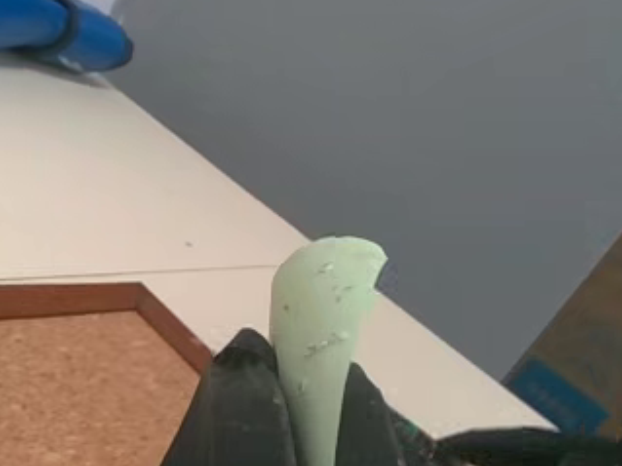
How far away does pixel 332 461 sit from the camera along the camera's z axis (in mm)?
70

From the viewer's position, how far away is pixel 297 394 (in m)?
0.077

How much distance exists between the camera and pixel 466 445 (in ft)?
1.059

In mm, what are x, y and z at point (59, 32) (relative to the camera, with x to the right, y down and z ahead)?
(-205, -165, 616)

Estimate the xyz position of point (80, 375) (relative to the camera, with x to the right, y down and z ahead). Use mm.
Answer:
(-80, 50, 257)

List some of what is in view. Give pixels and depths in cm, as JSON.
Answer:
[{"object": "note", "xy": [324, 316], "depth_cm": 8.2}]

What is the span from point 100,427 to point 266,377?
178 millimetres

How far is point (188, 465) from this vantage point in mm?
67

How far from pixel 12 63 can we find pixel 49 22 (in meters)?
0.051

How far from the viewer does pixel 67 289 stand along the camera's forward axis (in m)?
0.304

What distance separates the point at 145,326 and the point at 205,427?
0.836ft

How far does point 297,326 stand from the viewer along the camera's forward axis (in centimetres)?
8.3

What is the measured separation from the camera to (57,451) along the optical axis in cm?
21.5

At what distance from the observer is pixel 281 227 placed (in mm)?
641
